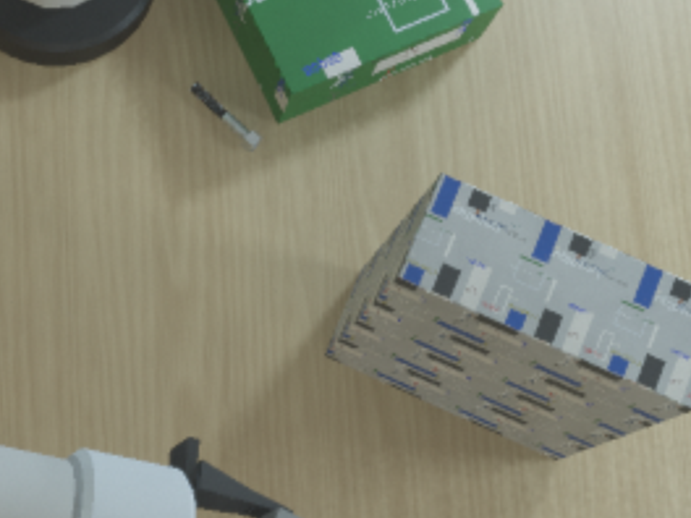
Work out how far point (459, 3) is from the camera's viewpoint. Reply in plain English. It's about 1041mm away.
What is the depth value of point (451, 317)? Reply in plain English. Point (451, 317) sits about 849mm away.
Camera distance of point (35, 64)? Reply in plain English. Its depth is about 1043mm.
